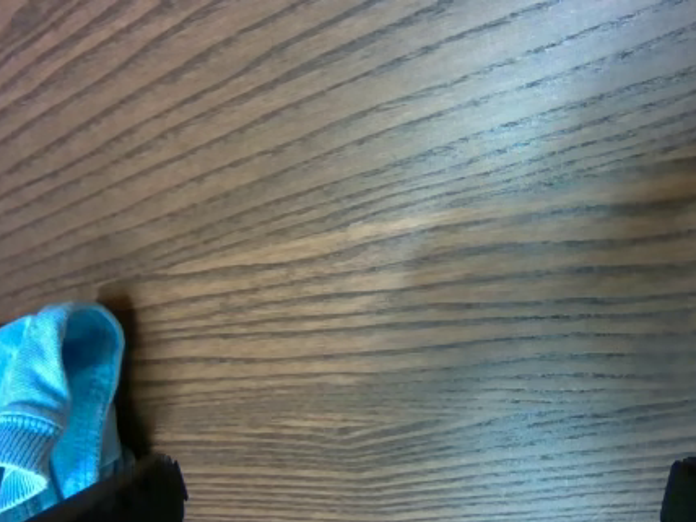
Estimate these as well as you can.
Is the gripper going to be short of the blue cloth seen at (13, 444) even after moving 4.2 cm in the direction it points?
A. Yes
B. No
A
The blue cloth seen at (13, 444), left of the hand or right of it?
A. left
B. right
A
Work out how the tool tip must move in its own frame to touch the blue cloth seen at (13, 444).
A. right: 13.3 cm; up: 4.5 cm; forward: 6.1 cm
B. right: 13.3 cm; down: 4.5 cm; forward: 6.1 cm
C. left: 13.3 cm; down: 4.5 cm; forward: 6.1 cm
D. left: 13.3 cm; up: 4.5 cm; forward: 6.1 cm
C
